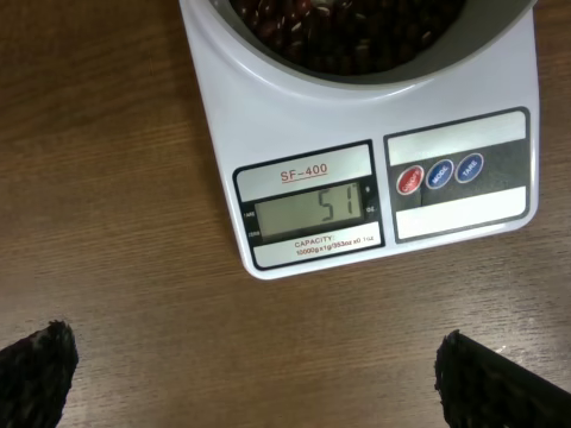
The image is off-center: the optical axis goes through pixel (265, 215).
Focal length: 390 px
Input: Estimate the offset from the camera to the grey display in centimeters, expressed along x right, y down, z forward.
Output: (3.3, -0.4, 19.3)
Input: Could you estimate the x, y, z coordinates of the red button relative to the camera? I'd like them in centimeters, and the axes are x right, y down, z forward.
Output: (7.2, -1.8, 18.8)
